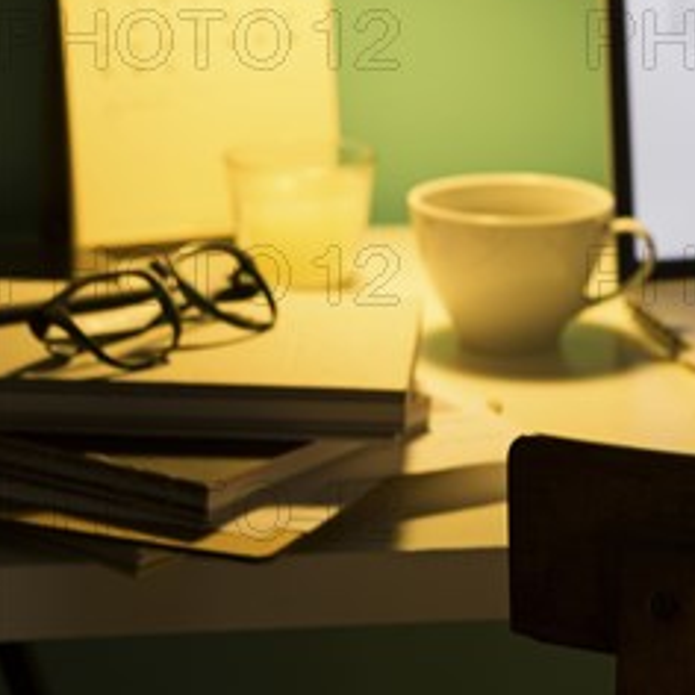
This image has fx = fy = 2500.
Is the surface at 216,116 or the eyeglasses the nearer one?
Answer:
The eyeglasses is closest.
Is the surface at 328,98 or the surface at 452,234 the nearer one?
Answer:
The surface at 452,234 is closest.
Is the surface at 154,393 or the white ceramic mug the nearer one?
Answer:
The surface at 154,393 is closest.
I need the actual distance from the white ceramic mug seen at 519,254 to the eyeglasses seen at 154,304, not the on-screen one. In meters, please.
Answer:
Best guess: 0.18m.
